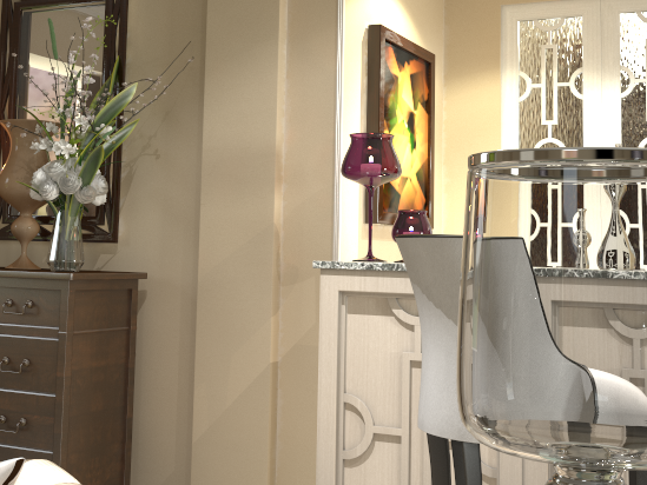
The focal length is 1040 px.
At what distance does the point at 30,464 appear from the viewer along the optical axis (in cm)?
165

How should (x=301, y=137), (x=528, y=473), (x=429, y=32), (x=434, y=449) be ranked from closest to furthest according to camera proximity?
1. (x=434, y=449)
2. (x=528, y=473)
3. (x=301, y=137)
4. (x=429, y=32)

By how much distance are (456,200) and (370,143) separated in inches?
52.8

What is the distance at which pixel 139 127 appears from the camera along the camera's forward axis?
3732mm

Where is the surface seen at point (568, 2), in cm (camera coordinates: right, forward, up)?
(99, 420, 97)

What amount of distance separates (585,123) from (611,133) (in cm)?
11

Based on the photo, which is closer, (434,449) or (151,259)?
(434,449)

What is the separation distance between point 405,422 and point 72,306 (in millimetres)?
1141

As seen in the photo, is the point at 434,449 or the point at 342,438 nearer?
the point at 434,449

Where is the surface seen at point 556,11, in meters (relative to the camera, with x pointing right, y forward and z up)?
(0.95, 4.21, 0.94)

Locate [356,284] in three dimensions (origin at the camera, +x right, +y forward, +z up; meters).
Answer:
(0.09, 2.89, -0.11)

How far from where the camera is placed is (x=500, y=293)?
38.9 inches

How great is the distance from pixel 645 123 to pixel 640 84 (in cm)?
15

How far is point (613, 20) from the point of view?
162 inches

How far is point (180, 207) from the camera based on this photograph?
3653 mm

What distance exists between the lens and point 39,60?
12.9 feet

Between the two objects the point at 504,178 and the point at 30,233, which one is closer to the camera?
the point at 504,178

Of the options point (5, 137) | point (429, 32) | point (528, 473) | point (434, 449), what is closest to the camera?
point (434, 449)

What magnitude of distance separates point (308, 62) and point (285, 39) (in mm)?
119

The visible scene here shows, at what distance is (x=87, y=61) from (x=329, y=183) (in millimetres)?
1106

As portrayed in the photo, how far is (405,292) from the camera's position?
2833 millimetres

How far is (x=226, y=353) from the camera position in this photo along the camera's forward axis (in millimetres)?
3497

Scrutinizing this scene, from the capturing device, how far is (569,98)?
4196mm
